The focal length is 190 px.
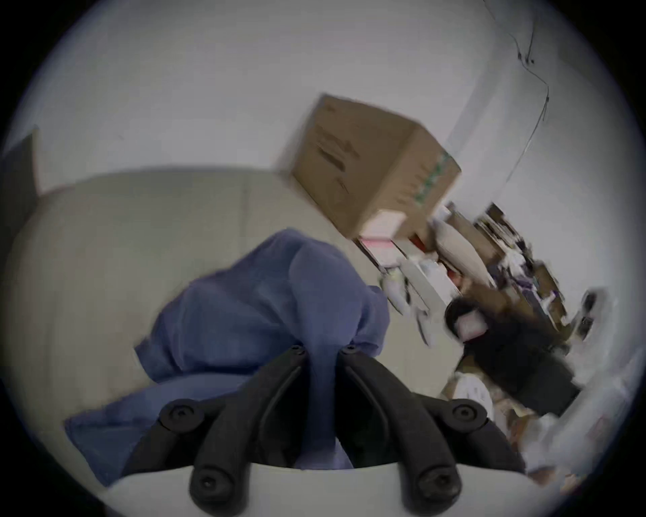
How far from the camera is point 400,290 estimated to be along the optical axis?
2.039 ft

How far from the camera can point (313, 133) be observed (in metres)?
0.799

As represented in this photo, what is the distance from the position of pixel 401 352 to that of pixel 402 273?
1.137ft

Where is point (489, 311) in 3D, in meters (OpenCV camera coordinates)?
(0.117, 0.037, 0.098)

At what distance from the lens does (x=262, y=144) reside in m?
0.812

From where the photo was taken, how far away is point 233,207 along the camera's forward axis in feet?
1.965

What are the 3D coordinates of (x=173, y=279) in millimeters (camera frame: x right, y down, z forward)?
(-321, 44, 329)

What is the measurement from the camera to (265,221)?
605 mm

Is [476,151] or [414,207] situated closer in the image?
[414,207]

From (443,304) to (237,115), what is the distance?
3.648ft

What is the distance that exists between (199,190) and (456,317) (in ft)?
2.633

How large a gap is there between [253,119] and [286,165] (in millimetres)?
332

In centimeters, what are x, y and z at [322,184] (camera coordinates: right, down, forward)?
(-0.3, -32.3, 78.7)

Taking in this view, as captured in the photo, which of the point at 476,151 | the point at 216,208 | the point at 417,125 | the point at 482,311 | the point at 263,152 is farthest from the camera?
the point at 476,151

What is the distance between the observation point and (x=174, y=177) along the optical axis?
599 mm

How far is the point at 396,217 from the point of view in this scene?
760 mm

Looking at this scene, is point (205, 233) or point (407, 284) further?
point (407, 284)

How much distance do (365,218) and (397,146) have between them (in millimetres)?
275

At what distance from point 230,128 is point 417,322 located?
106.7 cm

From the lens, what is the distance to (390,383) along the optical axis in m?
0.063

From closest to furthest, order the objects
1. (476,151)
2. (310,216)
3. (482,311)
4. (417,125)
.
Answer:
(482,311) < (417,125) < (310,216) < (476,151)

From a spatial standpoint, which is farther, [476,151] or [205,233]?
[476,151]

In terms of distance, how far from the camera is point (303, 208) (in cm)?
77.1
